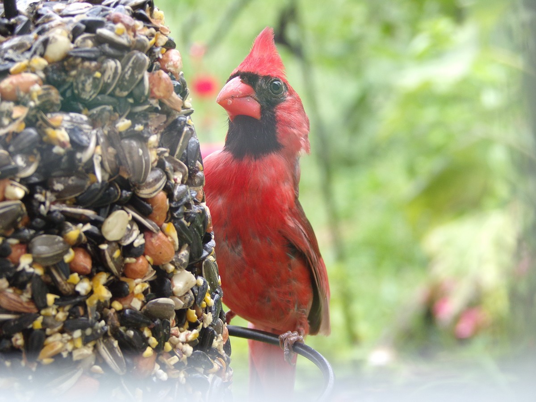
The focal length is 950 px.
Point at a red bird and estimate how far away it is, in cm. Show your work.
Location: (265, 215)
Endpoints: (260, 32), (279, 391)
Apparent span = sqrt((279 - 260)^2 + (391 - 32)^2) = 360 px
True span: about 17.5 cm
Depth = focal length * true span / apparent span = 950 * 17.5 / 360 = 46.2 cm
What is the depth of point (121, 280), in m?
0.339
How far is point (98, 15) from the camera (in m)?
0.334
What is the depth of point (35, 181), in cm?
32.0
